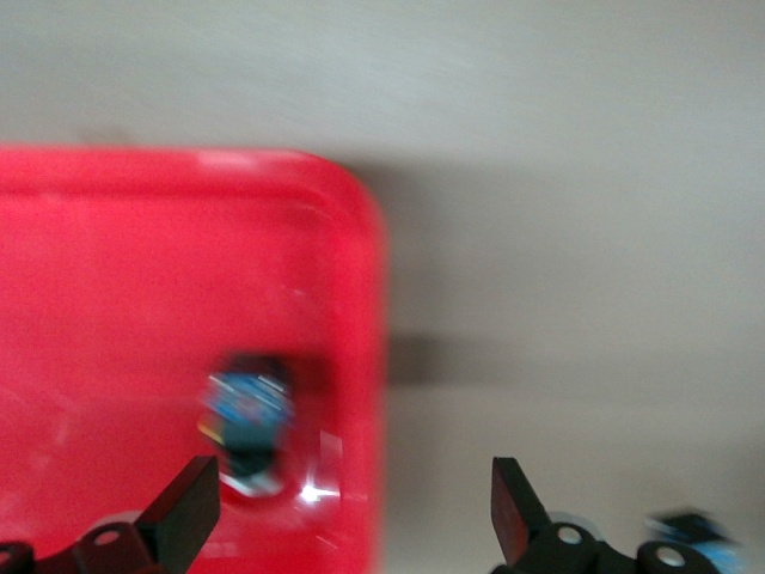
How much lateral travel brings the tool tip in line with the switch at <248, 419>? [cm] No need to be exact. Leave out the unit. Use signs: + is right. Answer: -6
Quick check: fingertips to the switch at <248, 419>, along the approach axis, how far? [cm] No need to be exact. Leave out the unit. Answer: 6
